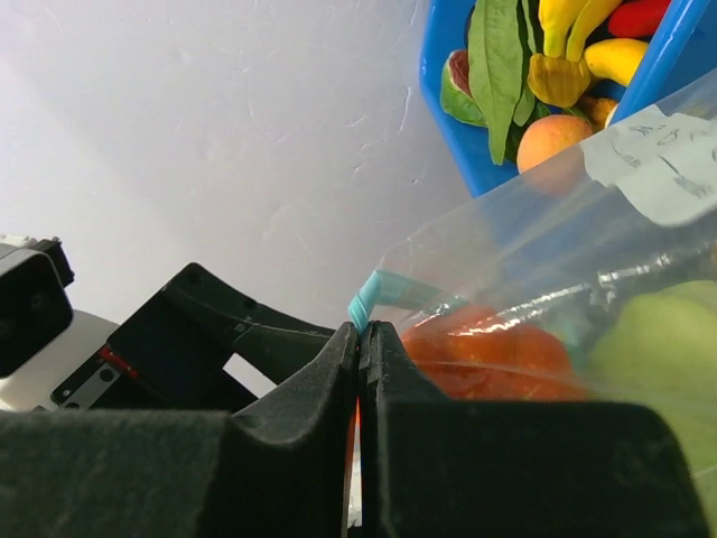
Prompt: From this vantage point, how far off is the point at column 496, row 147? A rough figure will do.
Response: 47 cm

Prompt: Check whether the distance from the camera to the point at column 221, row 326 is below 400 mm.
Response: Yes

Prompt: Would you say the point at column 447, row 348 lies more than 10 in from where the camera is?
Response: No

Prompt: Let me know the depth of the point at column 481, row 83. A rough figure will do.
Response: 47 cm

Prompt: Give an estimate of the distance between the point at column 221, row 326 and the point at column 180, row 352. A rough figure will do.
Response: 2 cm

